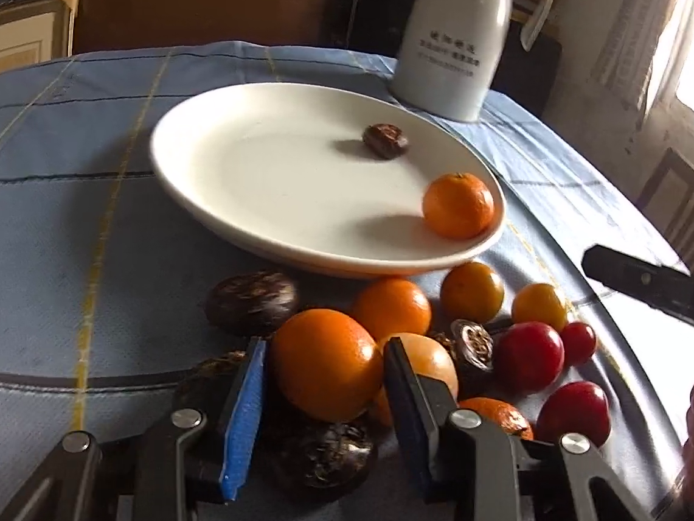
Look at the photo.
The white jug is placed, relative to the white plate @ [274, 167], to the right in this shot.
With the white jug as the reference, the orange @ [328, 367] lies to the left in the picture.
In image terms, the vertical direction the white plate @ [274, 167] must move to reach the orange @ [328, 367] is down.
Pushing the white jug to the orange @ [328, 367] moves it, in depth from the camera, closer
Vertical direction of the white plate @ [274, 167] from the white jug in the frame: down
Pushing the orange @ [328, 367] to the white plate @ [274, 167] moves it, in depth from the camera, farther
